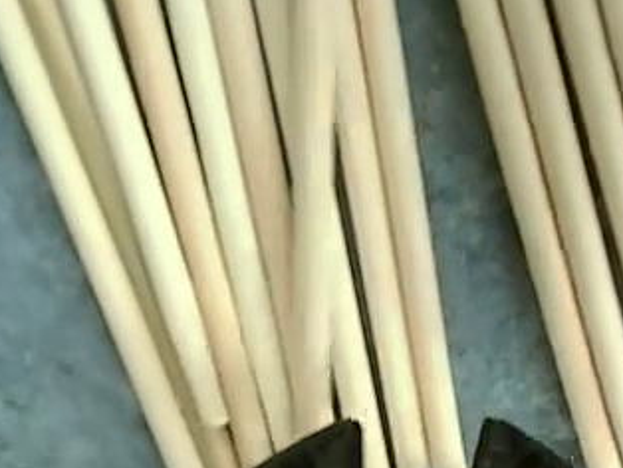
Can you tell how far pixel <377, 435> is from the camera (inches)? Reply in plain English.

5.7 in, roughly.

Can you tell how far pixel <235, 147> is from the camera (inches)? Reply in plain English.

Close to 5.3 in.

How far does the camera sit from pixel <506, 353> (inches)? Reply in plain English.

Approximately 5.5 in.

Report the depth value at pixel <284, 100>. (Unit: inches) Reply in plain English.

Its depth is about 5.2 in.

